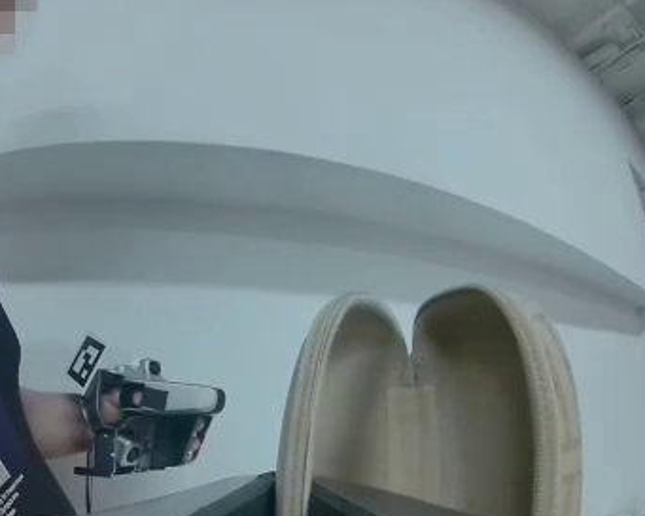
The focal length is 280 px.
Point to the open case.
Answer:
(456,409)

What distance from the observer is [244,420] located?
1.395 feet

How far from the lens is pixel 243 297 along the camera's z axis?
499mm

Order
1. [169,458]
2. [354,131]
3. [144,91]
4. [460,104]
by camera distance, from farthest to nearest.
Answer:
[460,104] → [354,131] → [144,91] → [169,458]

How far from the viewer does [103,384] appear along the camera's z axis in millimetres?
195

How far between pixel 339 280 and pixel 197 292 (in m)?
0.27

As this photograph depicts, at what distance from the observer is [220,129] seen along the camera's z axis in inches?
17.05

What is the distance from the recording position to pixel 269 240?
55.3 centimetres

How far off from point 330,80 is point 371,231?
0.31 m

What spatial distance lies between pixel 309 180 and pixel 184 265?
279 millimetres

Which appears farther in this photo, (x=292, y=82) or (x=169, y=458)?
(x=292, y=82)

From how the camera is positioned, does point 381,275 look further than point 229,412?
Yes

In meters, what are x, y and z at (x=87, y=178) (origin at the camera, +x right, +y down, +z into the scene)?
(-0.433, -0.181, 0.454)

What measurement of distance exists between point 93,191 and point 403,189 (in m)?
0.60

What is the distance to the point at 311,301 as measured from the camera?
541 mm

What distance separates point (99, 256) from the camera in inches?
16.98

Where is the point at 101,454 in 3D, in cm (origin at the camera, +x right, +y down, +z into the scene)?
(-20.4, 16.9, 17.1)

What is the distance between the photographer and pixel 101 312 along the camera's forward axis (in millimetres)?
402
